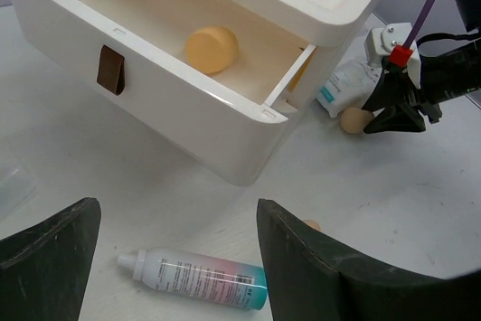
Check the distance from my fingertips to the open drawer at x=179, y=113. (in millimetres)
134 millimetres away.
